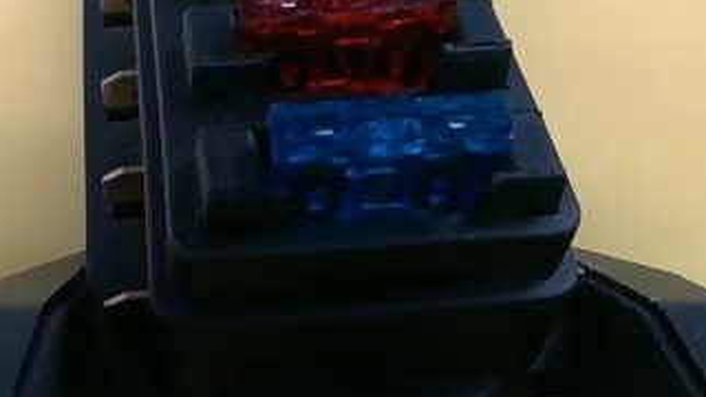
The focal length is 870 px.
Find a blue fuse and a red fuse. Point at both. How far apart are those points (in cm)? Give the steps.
Blue fuse: pixel (356, 159), depth ≈ 7.2 cm
Red fuse: pixel (336, 34), depth ≈ 8.4 cm
Offset in the image plane ≈ 1.3 cm
Depth offset = 8.4 − 7.2 = 1.2 cm
Straight-line distance = √(offset in the image plane² + depth offset²) = √(1.3² + 1.2²) = 1.8 cm
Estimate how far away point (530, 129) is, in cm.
7.8
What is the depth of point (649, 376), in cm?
7.2
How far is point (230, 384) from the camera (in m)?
0.08
